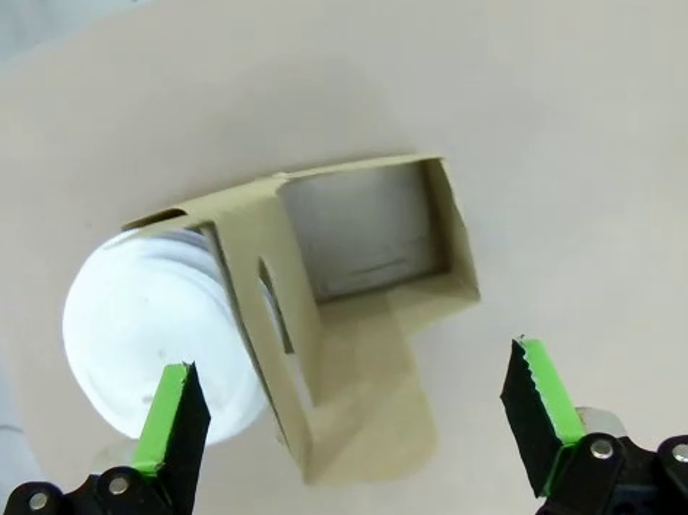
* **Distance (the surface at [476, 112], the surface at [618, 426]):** 285 millimeters.
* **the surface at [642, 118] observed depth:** 347 millimeters.
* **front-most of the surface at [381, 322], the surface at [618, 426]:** The surface at [618, 426].
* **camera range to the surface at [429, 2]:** 339 millimeters.
